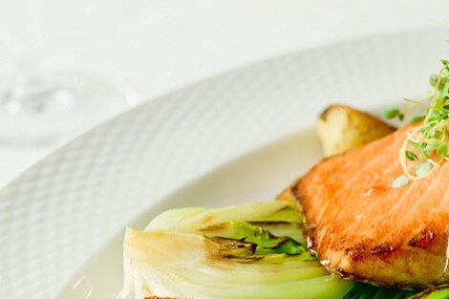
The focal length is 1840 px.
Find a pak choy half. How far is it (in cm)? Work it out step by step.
Position in the image: (233, 266)
Edges: (124, 240), (343, 294)
Span in pixels = sqrt((343 - 124)^2 + (294 - 240)^2) = 226 px
Real span: about 5.8 cm
Distance = focal length * real span / span in pixels = 1840 * 5.8 / 226 = 47.2 cm
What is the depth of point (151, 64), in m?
0.679
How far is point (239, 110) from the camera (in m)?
0.578
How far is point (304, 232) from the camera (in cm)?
49.6
